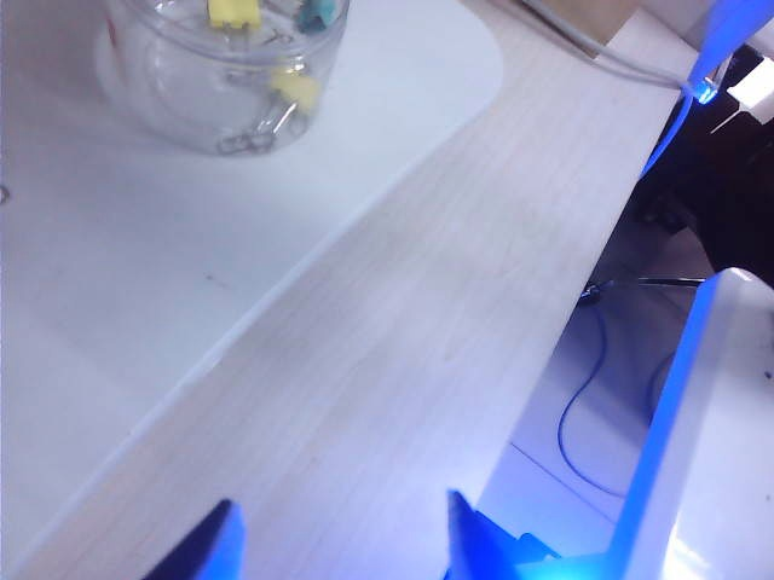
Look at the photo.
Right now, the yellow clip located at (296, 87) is 24.9 cm from the gripper tips.
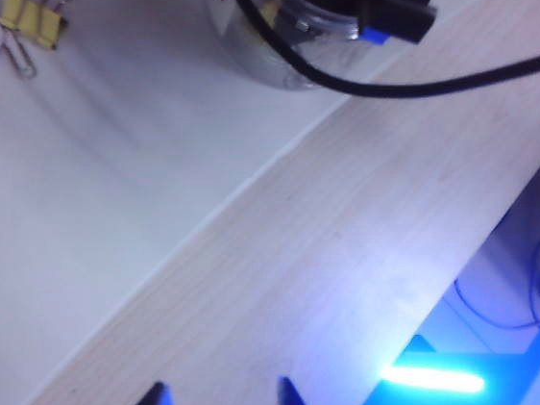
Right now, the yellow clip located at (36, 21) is 19.3 cm from the gripper tips.
